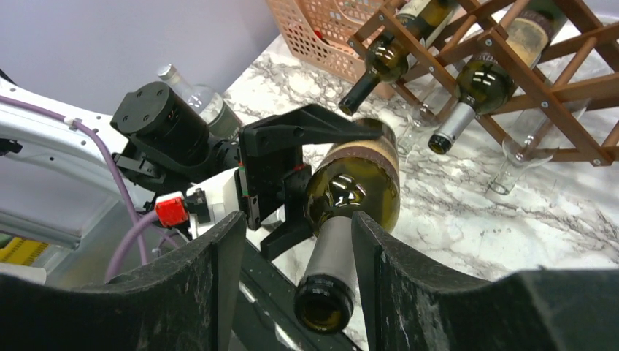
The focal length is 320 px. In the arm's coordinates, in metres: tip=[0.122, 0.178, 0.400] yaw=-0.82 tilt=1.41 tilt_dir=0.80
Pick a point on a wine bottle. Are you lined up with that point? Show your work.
Wine bottle: pixel (353, 184)
Going straight down, the gripper lands at: (397, 316)
Error right in the picture ≈ 0.013 m (as if seen from straight overhead; perspective puts the point's pixel left of the landing spot)
Error up in the picture ≈ 0.052 m
Picture right, in the arm's axes = (cos(yaw), sin(yaw)) = (cos(-0.82), sin(-0.82)) = (0.682, -0.731)
Picture up, in the arm's axes = (-sin(yaw), cos(yaw)) = (0.731, 0.682)
Move = error right * picture right + error up * picture up = 0.013 * (0.682, -0.731) + 0.052 * (0.731, 0.682) = (0.047, 0.026) m
Goal = tip + move = (0.122, 0.178) + (0.047, 0.026) = (0.169, 0.204) m
Length of the move = sqrt(0.047^2 + 0.026^2) = 0.054 m
Lined up (within 0.02 m)? 0.054 >= 0.02, so no
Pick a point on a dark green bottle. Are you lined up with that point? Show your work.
Dark green bottle: pixel (486, 87)
Going straight down, the gripper lands at: (397, 316)
Error right in the picture ≈ 0.169 m
Error up in the picture ≈ 0.247 m
Picture right, in the arm's axes = (cos(yaw), sin(yaw)) = (cos(-0.82), sin(-0.82)) = (0.682, -0.731)
Picture up, in the arm's axes = (-sin(yaw), cos(yaw)) = (0.731, 0.682)
Move = error right * picture right + error up * picture up = 0.169 * (0.682, -0.731) + 0.247 * (0.731, 0.682) = (0.296, 0.045) m
Goal = tip + move = (0.122, 0.178) + (0.296, 0.045) = (0.418, 0.223) m
Length of the move = sqrt(0.296^2 + 0.045^2) = 0.299 m
Lined up (within 0.02 m)? 0.299 >= 0.02, so no
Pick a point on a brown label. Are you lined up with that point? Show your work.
Brown label: pixel (374, 150)
Going straight down, the gripper lands at: (397, 316)
Error right in the picture ≈ 0.029 m (as if seen from straight overhead; perspective puts the point's pixel left of the landing spot)
Error up in the picture ≈ 0.089 m
Picture right, in the arm's axes = (cos(yaw), sin(yaw)) = (cos(-0.82), sin(-0.82)) = (0.682, -0.731)
Picture up, in the arm's axes = (-sin(yaw), cos(yaw)) = (0.731, 0.682)
Move = error right * picture right + error up * picture up = 0.029 * (0.682, -0.731) + 0.089 * (0.731, 0.682) = (0.085, 0.039) m
Goal = tip + move = (0.122, 0.178) + (0.085, 0.039) = (0.207, 0.217) m
Length of the move = sqrt(0.085^2 + 0.039^2) = 0.094 m
Lined up (within 0.02 m)? 0.094 >= 0.02, so no
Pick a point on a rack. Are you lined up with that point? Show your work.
Rack: pixel (544, 96)
Going straight down, the gripper lands at: (397, 316)
Error right in the picture ≈ 0.223 m
Error up in the picture ≈ 0.211 m
Picture right, in the arm's axes = (cos(yaw), sin(yaw)) = (cos(-0.82), sin(-0.82)) = (0.682, -0.731)
Picture up, in the arm's axes = (-sin(yaw), cos(yaw)) = (0.731, 0.682)
Move = error right * picture right + error up * picture up = 0.223 * (0.682, -0.731) + 0.211 * (0.731, 0.682) = (0.306, -0.019) m
Goal = tip + move = (0.122, 0.178) + (0.306, -0.019) = (0.428, 0.159) m
Length of the move = sqrt(0.306^2 + (-0.019)^2) = 0.307 m
Lined up (within 0.02 m)? 0.307 >= 0.02, so no
